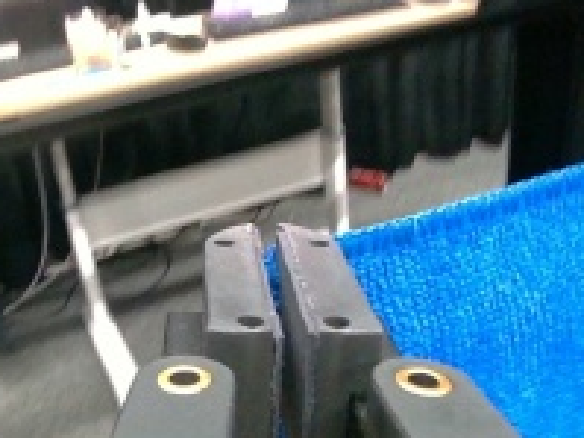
So is pixel (30, 121) further from the camera than 50 cm, would you say? Reply YES or NO.
Answer: YES.
Which lies at the greater depth: pixel (63, 192) or pixel (80, 66)?
Answer: Pixel (63, 192) is the farther one.
What's the depth of pixel (133, 424) in this frame?
Answer: Its depth is about 6.1 cm.
pixel (479, 69) vs pixel (89, 48), which is further away
Answer: Pixel (479, 69), I'd say.
